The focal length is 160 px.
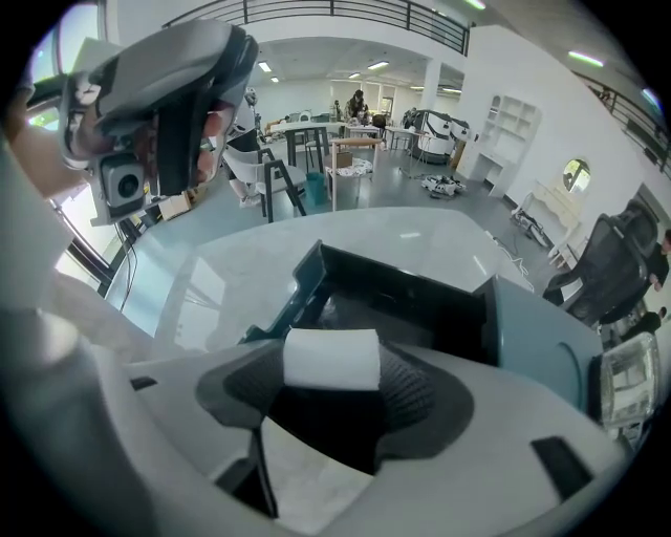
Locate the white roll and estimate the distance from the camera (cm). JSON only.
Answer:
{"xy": [332, 360], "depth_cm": 8.1}

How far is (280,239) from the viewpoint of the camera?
9.91 inches

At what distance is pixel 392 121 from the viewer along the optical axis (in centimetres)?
295.9

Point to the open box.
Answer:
(529, 330)

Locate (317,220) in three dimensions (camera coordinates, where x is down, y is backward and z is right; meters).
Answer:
(-0.077, -0.277, -0.029)

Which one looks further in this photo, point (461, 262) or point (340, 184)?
point (340, 184)

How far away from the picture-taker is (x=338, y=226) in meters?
0.27

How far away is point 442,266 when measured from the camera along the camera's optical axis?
21.3cm

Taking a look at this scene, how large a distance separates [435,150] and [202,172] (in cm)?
385.1

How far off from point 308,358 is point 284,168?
1.05 m

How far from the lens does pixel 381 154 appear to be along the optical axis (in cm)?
288.4

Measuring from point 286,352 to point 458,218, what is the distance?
0.39 m

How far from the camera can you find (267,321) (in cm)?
17.1

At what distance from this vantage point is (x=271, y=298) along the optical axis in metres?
0.19

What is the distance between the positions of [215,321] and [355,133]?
4.25 m

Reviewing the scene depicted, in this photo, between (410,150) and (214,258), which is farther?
(410,150)

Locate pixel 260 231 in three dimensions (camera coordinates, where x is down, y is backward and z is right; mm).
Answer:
(-58, -266, -131)

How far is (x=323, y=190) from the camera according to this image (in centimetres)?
152.2

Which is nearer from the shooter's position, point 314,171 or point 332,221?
point 332,221
